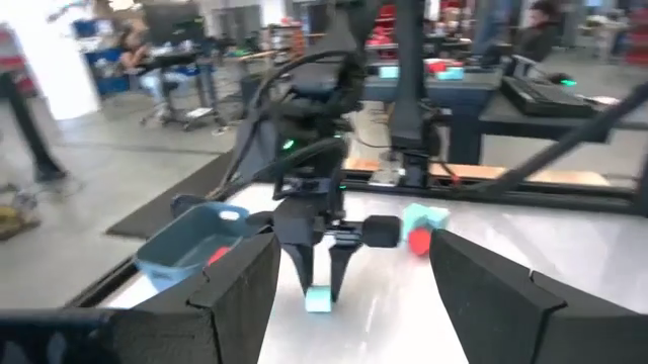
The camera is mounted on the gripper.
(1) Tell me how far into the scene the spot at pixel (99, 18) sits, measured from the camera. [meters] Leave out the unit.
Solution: 4.44
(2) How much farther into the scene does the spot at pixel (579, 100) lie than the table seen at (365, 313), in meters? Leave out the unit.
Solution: 0.43
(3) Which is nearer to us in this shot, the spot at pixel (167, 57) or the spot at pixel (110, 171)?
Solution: spot at pixel (110, 171)
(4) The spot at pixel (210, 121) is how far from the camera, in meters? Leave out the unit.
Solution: 4.47
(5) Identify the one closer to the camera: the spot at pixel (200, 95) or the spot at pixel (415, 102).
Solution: spot at pixel (415, 102)
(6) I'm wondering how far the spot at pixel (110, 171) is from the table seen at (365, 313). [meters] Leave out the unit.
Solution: 3.54
